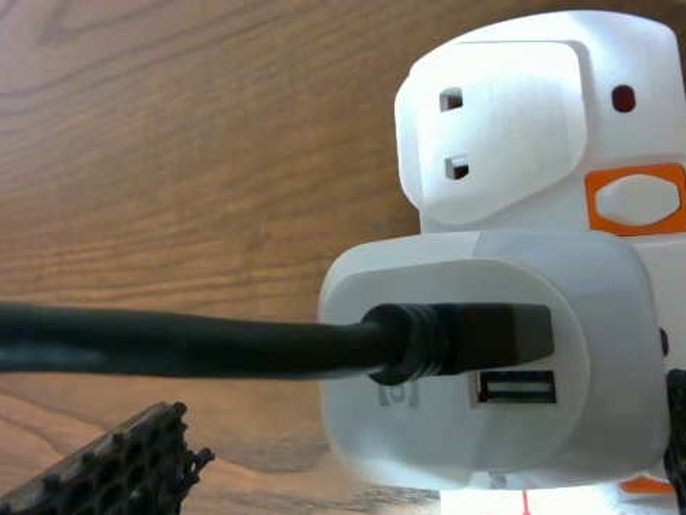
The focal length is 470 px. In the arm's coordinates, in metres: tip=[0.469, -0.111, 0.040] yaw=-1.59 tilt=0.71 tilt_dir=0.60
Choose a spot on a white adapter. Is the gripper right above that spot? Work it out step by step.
White adapter: at (548, 180)
Going straight down, the gripper lands at: (400, 431)
Gap right in the picture ≈ 0.027 m
Gap up in the picture ≈ 0.055 m
Picture right, in the arm's axes = (cos(yaw), sin(yaw)) = (cos(-1.59), sin(-1.59)) = (-0.019, -1.000)
Picture up, in the arm's axes = (-sin(yaw), cos(yaw)) = (1.000, -0.019)
Move = gap right × picture right + gap up × picture up = 0.027 × (-0.019, -1.000) + 0.055 × (1.000, -0.019) = (0.054, -0.028) m
Goal = tip + move = (0.469, -0.111) + (0.054, -0.028) = (0.523, -0.139) m
Length of the move = √(0.054² + (-0.028)²) = 0.061 m
Lined up (within 0.02 m)? 0.061 ≥ 0.02, so no
